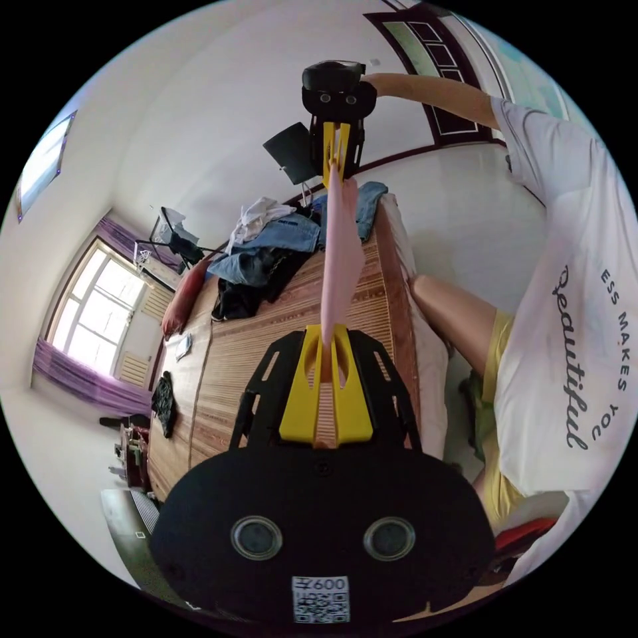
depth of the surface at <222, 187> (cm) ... 256.3
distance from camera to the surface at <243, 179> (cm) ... 250.4
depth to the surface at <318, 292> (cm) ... 89.3
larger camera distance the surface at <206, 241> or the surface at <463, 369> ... surface at <206, 241>
